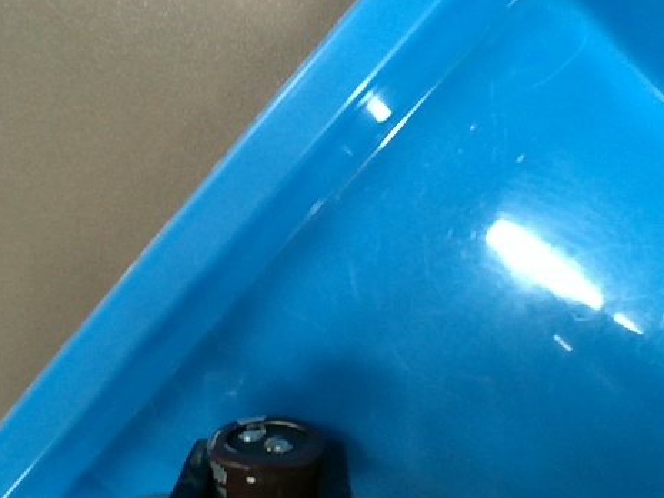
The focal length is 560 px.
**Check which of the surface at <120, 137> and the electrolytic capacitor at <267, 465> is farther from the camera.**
the surface at <120, 137>

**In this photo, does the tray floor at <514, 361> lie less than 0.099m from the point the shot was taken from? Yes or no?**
no

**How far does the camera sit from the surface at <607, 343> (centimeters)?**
roughly 15.5cm

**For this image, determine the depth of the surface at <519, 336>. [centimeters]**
roughly 15.4cm

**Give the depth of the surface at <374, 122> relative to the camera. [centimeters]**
roughly 14.0cm

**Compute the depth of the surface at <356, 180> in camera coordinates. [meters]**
roughly 0.148m

